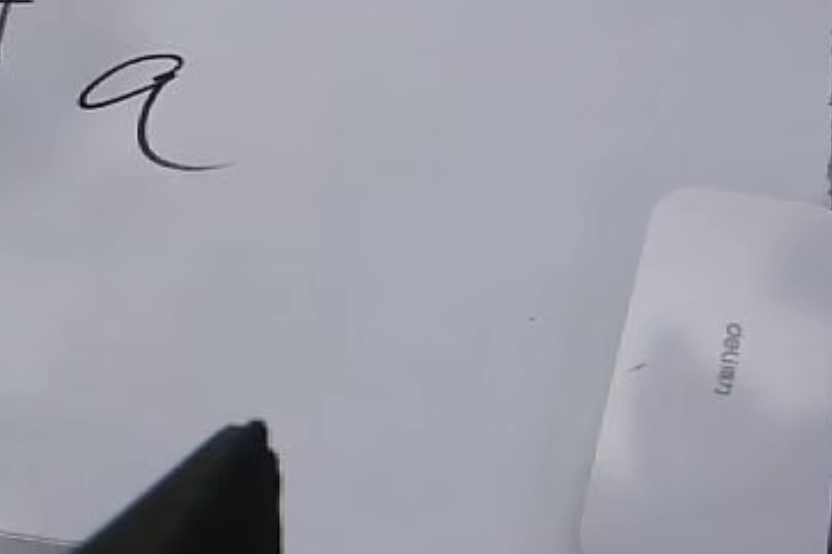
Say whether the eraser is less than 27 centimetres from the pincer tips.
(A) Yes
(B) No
(A) Yes
